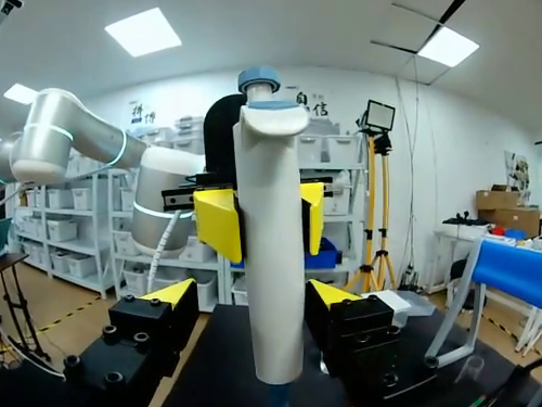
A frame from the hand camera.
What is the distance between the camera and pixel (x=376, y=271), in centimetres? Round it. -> 211 cm.
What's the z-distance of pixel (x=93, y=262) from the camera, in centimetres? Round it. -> 215 cm.
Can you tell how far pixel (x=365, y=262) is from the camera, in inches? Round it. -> 67 in.
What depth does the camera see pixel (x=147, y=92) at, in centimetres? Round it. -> 233 cm.
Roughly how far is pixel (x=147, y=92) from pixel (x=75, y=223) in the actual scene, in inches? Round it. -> 78 in.
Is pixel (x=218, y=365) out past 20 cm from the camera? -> Yes.
